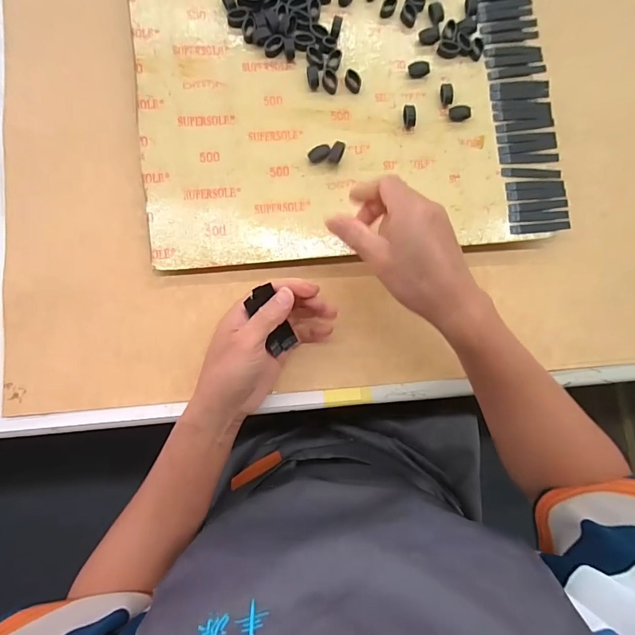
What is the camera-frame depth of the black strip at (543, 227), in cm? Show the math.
Edge pixels: (509, 230), (570, 225)
True size across the view: about 6.2 cm
Size in pixels = sqrt((570 - 509)^2 + (230 - 225)^2) = 61 px
Focal length: about 390 px
Distance from the camera = focal length * true size / size in pixels = 390 * 6.2 / 61 = 39.6 cm
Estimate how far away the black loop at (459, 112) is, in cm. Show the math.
Edge pixels: (448, 114), (471, 114)
True size across the view: about 2.4 cm
Size in pixels = 471 - 448 = 23 px
Distance from the camera = focal length * true size / size in pixels = 390 * 2.4 / 23 = 40.7 cm
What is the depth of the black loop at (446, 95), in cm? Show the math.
Edge pixels: (446, 83), (446, 106)
True size across the view: about 2.4 cm
Size in pixels = 106 - 83 = 23 px
Distance from the camera = focal length * true size / size in pixels = 390 * 2.4 / 23 = 40.7 cm
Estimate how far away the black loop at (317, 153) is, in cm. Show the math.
Edge pixels: (308, 160), (330, 147)
True size across the view: about 2.5 cm
Size in pixels = sqrt((330 - 308)^2 + (160 - 147)^2) = 26 px
Distance from the camera = focal length * true size / size in pixels = 390 * 2.5 / 26 = 37.5 cm
